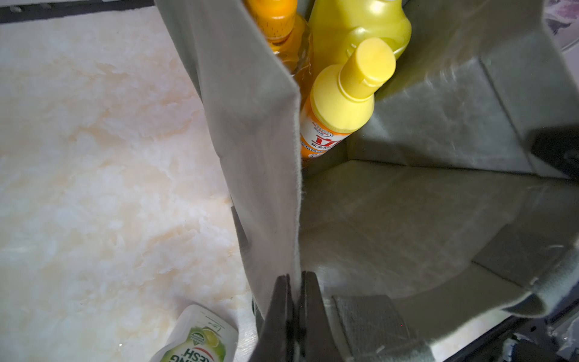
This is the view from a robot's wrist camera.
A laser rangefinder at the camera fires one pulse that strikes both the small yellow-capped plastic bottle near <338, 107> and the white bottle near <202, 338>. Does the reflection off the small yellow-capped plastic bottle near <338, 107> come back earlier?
Yes
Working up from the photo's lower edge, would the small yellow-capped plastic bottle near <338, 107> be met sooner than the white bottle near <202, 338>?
No
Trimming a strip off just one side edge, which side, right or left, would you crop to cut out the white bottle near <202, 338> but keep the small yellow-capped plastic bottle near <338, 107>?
Left
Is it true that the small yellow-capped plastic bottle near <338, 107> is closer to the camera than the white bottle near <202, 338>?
Yes
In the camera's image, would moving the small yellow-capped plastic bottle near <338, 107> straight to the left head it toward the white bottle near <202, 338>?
Yes
